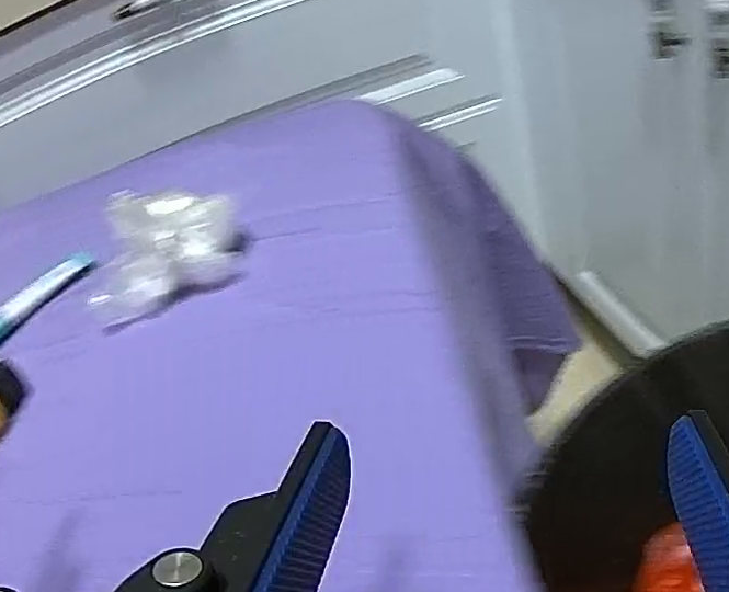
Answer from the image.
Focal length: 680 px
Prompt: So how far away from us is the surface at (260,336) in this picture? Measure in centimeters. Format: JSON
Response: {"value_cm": 26.5}

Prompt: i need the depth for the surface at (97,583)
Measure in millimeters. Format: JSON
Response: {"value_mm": 189}

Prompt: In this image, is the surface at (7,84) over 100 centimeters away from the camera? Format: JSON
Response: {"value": false}

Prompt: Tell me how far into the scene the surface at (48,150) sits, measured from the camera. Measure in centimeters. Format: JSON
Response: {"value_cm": 77.0}

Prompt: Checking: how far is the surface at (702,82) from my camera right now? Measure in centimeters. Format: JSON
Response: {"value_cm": 52.1}

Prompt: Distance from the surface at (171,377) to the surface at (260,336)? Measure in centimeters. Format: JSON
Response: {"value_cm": 4.0}

